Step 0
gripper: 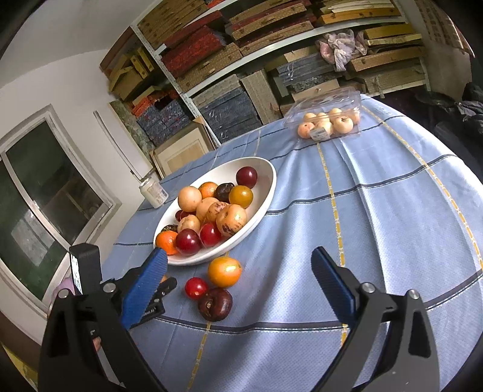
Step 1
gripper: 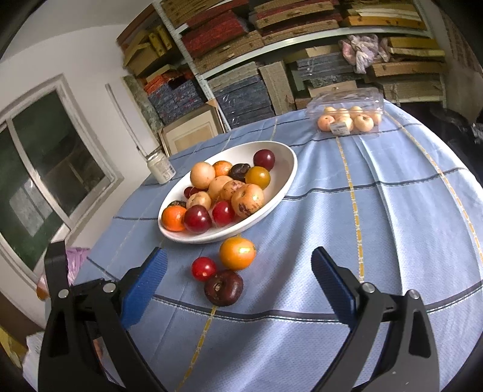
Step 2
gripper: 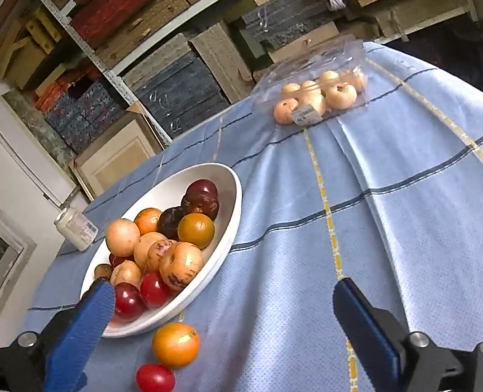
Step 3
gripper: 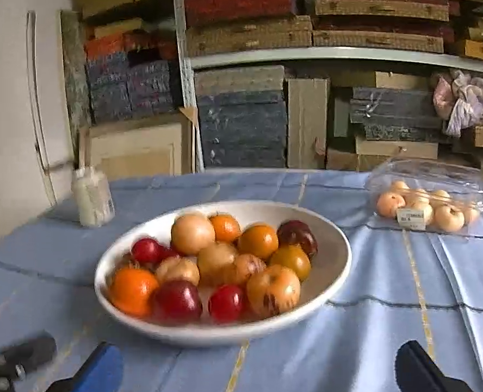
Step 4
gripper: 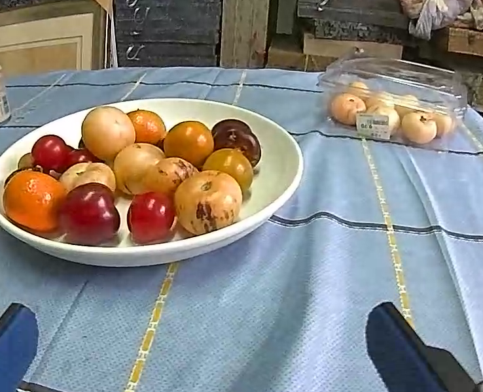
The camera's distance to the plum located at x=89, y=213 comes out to 0.24 m.
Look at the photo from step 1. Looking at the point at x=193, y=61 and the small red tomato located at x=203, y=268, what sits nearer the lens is the small red tomato located at x=203, y=268.
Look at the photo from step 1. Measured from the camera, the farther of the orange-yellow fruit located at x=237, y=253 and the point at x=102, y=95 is the point at x=102, y=95.
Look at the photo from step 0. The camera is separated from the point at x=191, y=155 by 1.43 m.
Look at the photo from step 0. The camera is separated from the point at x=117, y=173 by 1.32 m.
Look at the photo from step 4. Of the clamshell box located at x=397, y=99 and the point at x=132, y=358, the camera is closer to the point at x=132, y=358.
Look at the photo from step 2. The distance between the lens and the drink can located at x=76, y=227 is 0.49 m.
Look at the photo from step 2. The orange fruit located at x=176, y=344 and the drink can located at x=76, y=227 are 0.42 m apart.
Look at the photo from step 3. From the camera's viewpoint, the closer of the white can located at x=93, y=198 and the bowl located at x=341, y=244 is the bowl.
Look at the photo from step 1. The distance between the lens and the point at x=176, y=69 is 1.41 m.
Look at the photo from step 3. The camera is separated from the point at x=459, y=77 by 1.09 m.
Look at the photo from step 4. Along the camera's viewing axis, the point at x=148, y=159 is 0.29 m out.
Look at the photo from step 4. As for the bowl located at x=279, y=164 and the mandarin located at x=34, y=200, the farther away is the bowl.
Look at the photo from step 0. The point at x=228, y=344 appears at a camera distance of 0.15 m.
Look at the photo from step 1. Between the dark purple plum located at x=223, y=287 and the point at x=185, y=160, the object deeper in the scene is the point at x=185, y=160.
